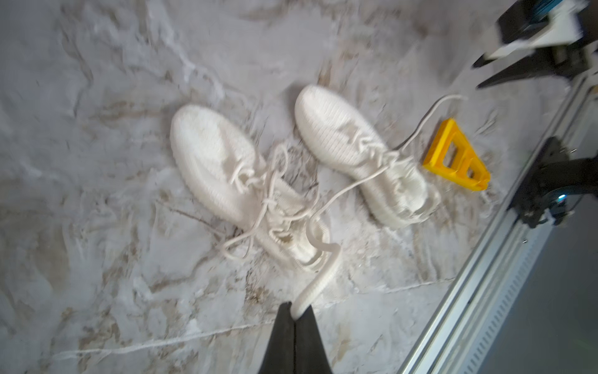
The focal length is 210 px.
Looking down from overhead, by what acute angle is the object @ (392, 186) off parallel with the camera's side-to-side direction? About 42 deg.
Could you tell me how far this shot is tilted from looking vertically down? About 18 deg.
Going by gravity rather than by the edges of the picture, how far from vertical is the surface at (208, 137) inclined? About 85 deg.
